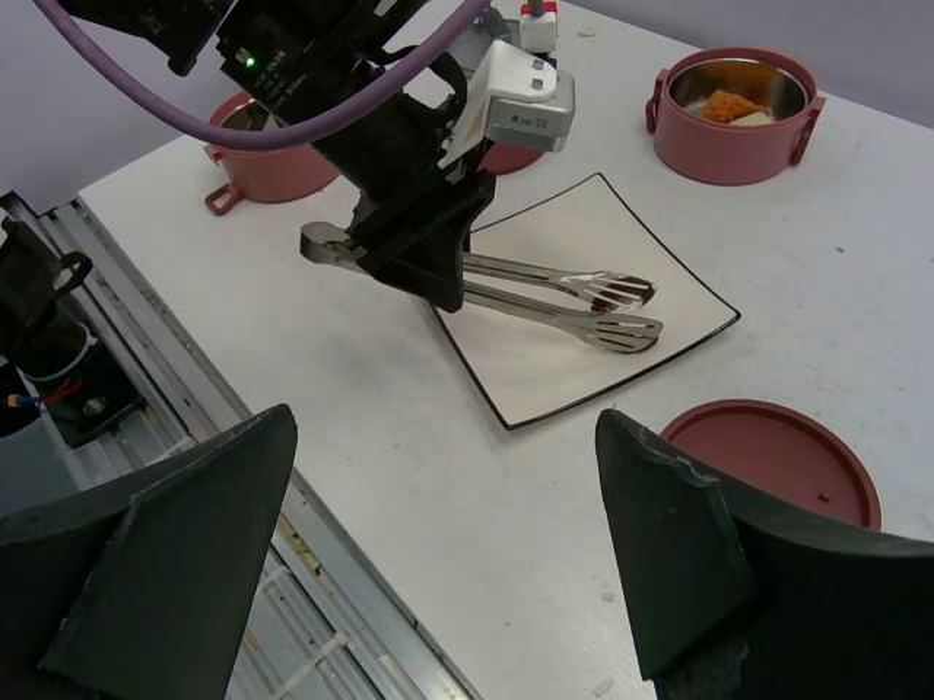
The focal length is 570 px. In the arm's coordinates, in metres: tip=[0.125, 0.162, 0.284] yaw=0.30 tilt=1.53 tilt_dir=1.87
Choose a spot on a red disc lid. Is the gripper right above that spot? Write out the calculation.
Red disc lid: pixel (763, 444)
Where the gripper would land: (509, 637)
Offset right in the image ≈ 0.191 m
Offset up in the image ≈ 0.123 m
Image right, in the arm's axes = (cos(yaw), sin(yaw)) = (cos(0.30), sin(0.30)) = (0.955, 0.296)
Image up, in the arm's axes = (-sin(yaw), cos(yaw)) = (-0.296, 0.955)
Move = offset right × image right + offset up × image up = 0.191 × (0.955, 0.296) + 0.123 × (-0.296, 0.955) = (0.146, 0.174) m
Goal = tip + move = (0.125, 0.162) + (0.146, 0.174) = (0.271, 0.336) m
Length of the move = √(0.146² + 0.174²) = 0.227 m
Lined up (within 0.02 m)? 0.227 ≥ 0.02, so no
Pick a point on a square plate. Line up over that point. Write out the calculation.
Square plate: pixel (533, 371)
Where the gripper would land: (509, 637)
Offset right in the image ≈ 0.028 m
Offset up in the image ≈ 0.196 m
Image right, in the arm's axes = (cos(yaw), sin(yaw)) = (cos(0.30), sin(0.30)) = (0.955, 0.296)
Image up, in the arm's axes = (-sin(yaw), cos(yaw)) = (-0.296, 0.955)
Move = offset right × image right + offset up × image up = 0.028 × (0.955, 0.296) + 0.196 × (-0.296, 0.955) = (-0.031, 0.195) m
Goal = tip + move = (0.125, 0.162) + (-0.031, 0.195) = (0.094, 0.357) m
Length of the move = √((-0.031)² + 0.195²) = 0.197 m
Lined up before moving (within 0.02 m)? 0.197 ≥ 0.02, so no
